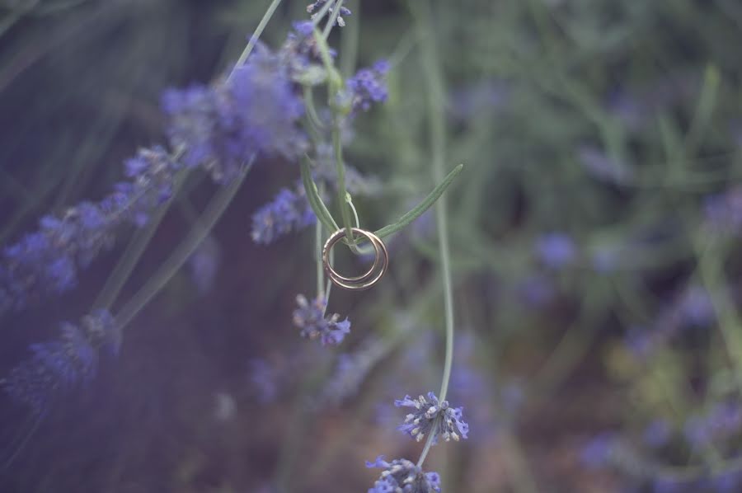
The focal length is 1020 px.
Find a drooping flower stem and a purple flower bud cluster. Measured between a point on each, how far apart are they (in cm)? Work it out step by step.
Drooping flower stem: at (335, 134), depth ≈ 30.2 cm
Purple flower bud cluster: at (238, 117), depth ≈ 27.8 cm
Offset across the image ≈ 2.6 cm
Depth offset = 30.2 - 27.8 = 2.4 cm
Total distance = √(offset across the image² + depth offset²) = √(2.6² + 2.4²) = 3.5 cm
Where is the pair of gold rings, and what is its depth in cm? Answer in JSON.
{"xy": [371, 271], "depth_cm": 32.8}
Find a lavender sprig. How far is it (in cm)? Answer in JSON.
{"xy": [433, 419], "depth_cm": 31.2}
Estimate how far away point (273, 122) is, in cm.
27.7
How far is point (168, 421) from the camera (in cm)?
43.4
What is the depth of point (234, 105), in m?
0.278
